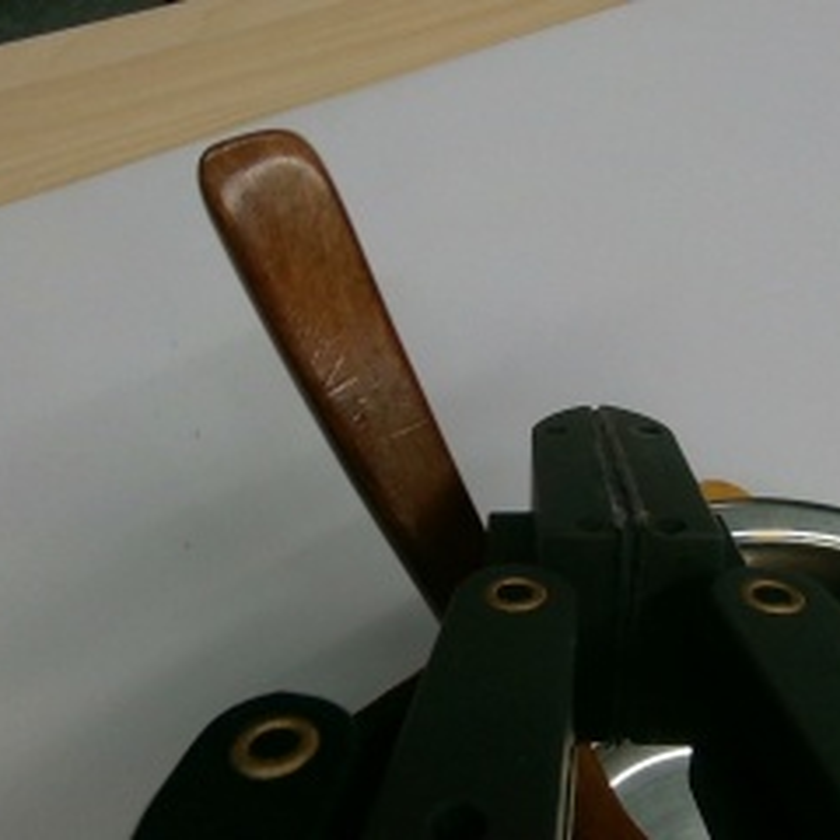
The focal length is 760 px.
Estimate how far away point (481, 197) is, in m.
0.221
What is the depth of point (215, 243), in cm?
19.7
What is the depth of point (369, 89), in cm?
23.5
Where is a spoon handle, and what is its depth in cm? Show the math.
Pixel: (337, 376)
Endpoints: (303, 390), (400, 342)
Size in pixels = √((400 − 303)² + (390 − 342)²) = 108 px
Real size ≈ 1.1 cm
Distance from the camera = focal length × real size / size in pixels = 760 × 1.1 / 108 = 7.7 cm
